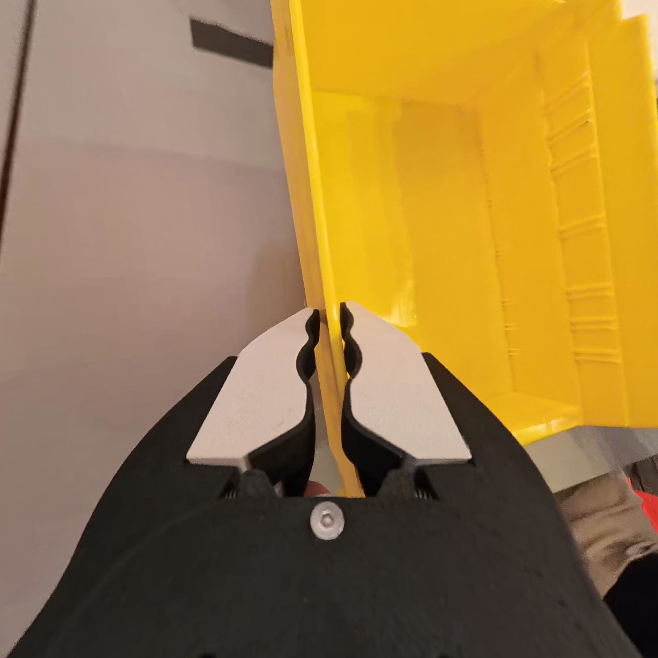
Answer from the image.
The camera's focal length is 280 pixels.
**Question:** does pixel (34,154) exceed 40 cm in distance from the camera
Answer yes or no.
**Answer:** no

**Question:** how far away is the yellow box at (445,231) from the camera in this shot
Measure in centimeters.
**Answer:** roughly 22.5 cm

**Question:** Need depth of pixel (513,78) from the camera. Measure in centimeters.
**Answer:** roughly 20.6 cm

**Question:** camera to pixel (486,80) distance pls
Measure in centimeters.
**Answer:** roughly 21.1 cm

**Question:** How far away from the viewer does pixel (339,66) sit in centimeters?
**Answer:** roughly 18.3 cm

